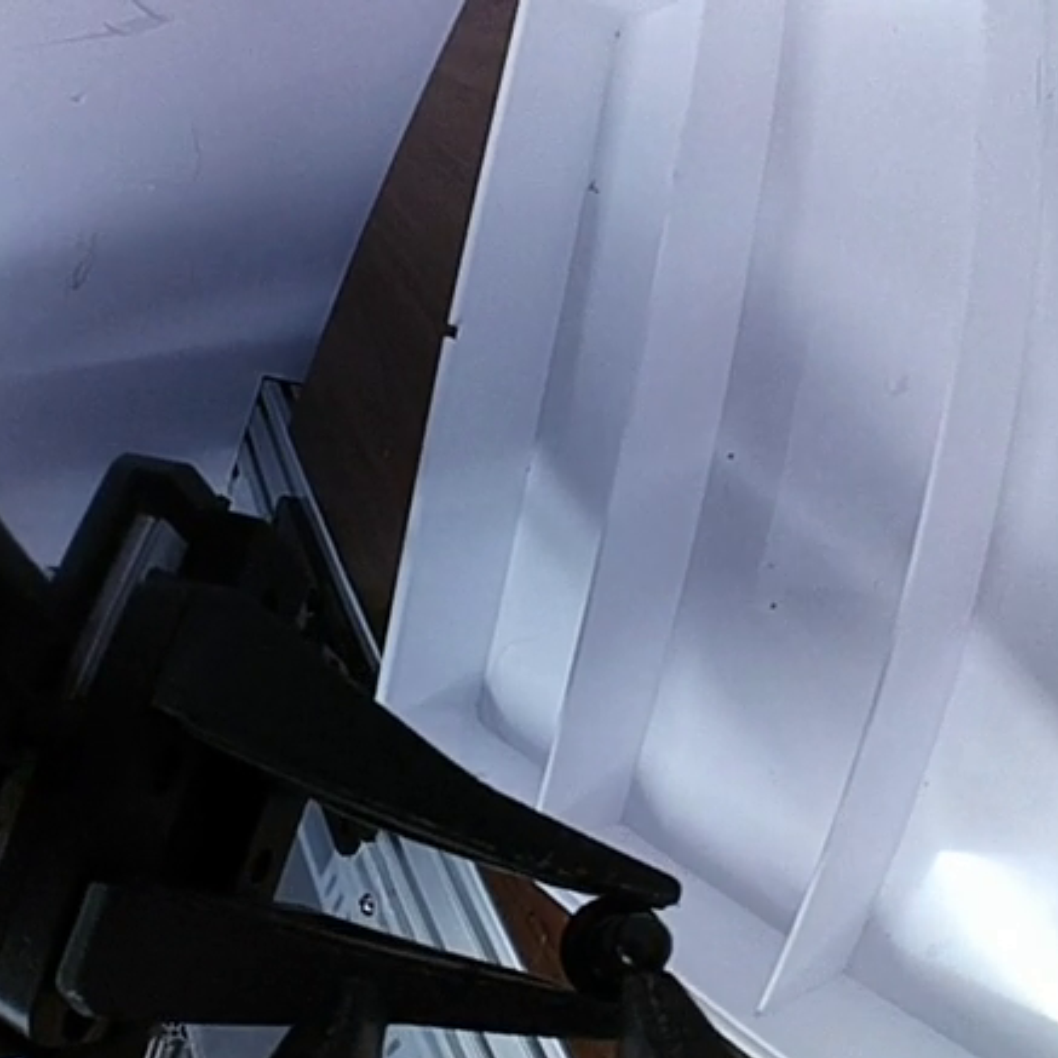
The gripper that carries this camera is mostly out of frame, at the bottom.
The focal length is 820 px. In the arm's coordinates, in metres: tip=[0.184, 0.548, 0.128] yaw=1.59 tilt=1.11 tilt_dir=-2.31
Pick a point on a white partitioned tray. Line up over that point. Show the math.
White partitioned tray: at (826, 570)
Where the gripper would land: (558, 1003)
Gap right in the image: about -0.015 m, ignoring height (the point only appears right of the landing spot because of the viewpoint)
Gap up in the image: about 0.073 m
Image right, in the arm's axes = (cos(yaw), sin(yaw)) = (cos(1.59), sin(1.59)) = (-0.019, 1.000)
Image up, in the arm's axes = (-sin(yaw), cos(yaw)) = (-1.000, -0.019)
Move = gap right * image right + gap up * image up = -0.015 * (-0.019, 1.000) + 0.073 * (-1.000, -0.019) = (-0.073, -0.016) m
Target = tip + move = (0.184, 0.548) + (-0.073, -0.016) = (0.111, 0.532) m
Length of the move = sqrt((-0.073)^2 + (-0.016)^2) = 0.075 m
Lined up before the move (within 0.02 m)? 0.075 >= 0.02, so no
